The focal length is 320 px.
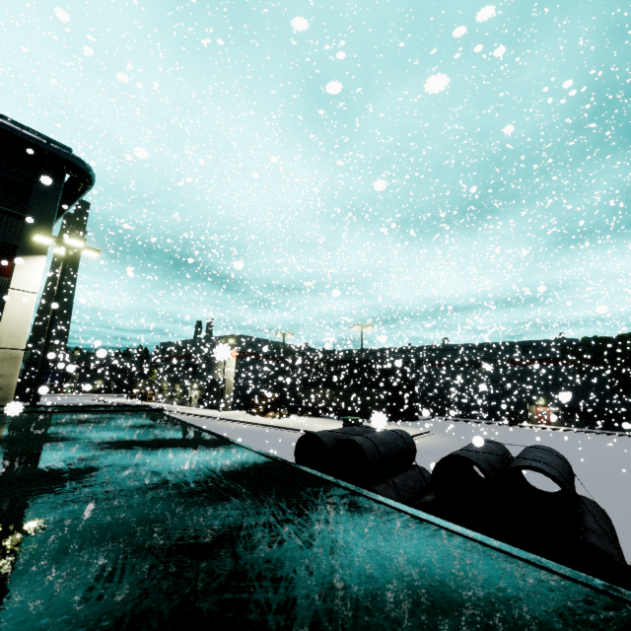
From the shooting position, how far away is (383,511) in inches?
47.4

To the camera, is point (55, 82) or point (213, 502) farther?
point (55, 82)

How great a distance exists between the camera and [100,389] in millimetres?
77312

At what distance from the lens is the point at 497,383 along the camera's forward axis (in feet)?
145

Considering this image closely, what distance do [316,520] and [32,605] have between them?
0.75 m

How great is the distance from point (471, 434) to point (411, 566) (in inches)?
1411

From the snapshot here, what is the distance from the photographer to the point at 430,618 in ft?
2.12

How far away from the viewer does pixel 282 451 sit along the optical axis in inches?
789

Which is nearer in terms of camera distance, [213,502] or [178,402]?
[213,502]

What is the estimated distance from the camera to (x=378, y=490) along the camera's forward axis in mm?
5402

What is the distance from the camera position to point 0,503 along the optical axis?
1.15 meters

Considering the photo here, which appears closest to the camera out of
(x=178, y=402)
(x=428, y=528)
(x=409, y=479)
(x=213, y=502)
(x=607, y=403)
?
(x=428, y=528)

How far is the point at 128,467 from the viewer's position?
5.47 ft

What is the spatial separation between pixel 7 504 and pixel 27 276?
686 inches

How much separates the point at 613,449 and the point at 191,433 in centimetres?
3527

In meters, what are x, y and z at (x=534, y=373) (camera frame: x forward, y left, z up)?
(41.75, -29.03, -7.63)

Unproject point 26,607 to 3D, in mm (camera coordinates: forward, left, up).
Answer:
(635, 582, -588)

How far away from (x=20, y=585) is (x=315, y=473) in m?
1.19

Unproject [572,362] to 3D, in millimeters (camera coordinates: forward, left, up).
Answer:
(39625, -32257, -5882)

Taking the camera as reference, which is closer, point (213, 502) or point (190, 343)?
point (213, 502)

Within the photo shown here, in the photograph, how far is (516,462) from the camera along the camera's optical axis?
4566 mm

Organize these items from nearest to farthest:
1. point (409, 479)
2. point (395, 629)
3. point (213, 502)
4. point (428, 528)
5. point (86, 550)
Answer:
1. point (395, 629)
2. point (86, 550)
3. point (428, 528)
4. point (213, 502)
5. point (409, 479)

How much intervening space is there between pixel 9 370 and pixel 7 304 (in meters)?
2.77
